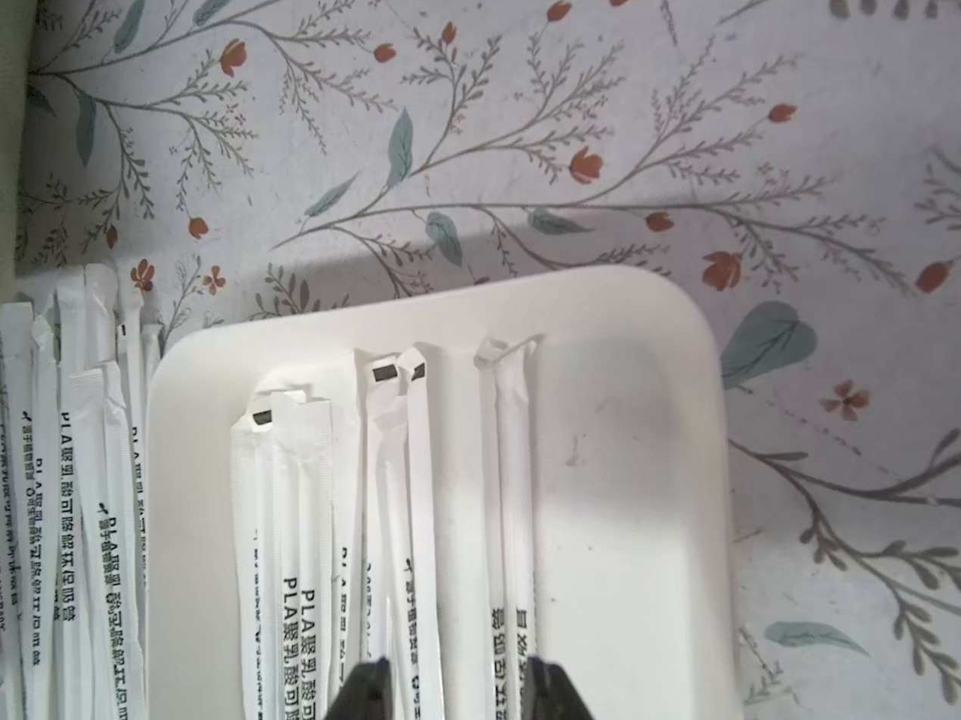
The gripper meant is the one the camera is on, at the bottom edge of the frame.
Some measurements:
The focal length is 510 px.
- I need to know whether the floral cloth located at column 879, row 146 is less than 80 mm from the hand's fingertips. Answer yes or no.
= No.
